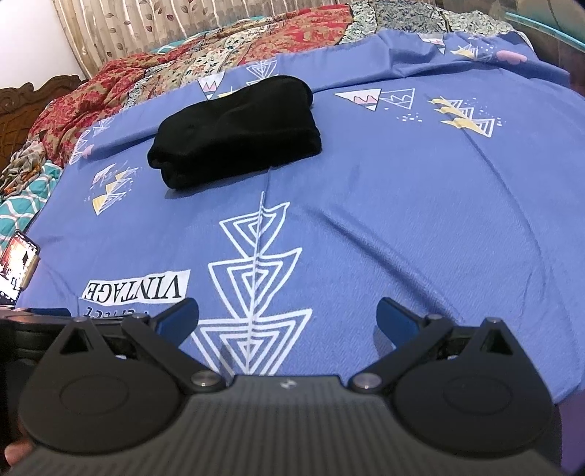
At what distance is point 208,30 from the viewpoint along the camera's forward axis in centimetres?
103.7

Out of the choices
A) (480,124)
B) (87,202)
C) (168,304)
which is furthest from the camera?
(87,202)

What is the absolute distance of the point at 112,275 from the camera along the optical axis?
0.928ft

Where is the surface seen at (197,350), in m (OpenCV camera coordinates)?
(-0.069, 0.088, 0.189)

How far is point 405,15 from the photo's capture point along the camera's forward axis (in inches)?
21.78

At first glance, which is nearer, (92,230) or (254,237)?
(254,237)

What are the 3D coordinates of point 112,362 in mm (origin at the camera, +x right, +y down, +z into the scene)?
(-46, 33, 56)

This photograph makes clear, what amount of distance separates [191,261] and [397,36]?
610mm

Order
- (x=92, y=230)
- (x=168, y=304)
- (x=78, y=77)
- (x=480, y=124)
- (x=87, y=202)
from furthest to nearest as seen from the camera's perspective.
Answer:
(x=78, y=77) > (x=87, y=202) > (x=92, y=230) > (x=480, y=124) > (x=168, y=304)

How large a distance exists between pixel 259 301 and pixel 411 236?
0.130 meters

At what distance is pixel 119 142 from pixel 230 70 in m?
0.348

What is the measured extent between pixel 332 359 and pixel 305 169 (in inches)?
8.36

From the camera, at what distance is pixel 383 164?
10.74 inches

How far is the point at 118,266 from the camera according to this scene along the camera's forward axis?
290mm

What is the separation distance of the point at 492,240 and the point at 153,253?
1.108 ft

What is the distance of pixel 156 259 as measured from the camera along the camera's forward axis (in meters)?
0.277

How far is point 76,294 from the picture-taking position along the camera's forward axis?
27.0 centimetres

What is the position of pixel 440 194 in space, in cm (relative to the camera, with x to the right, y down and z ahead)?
(14.1, -3.8, 22.2)

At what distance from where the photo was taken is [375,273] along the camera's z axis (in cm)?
19.0

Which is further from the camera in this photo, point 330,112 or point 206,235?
point 330,112

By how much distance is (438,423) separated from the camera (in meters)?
0.039

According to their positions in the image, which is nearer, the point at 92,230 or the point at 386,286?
the point at 386,286

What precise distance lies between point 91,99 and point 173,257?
95.6 centimetres
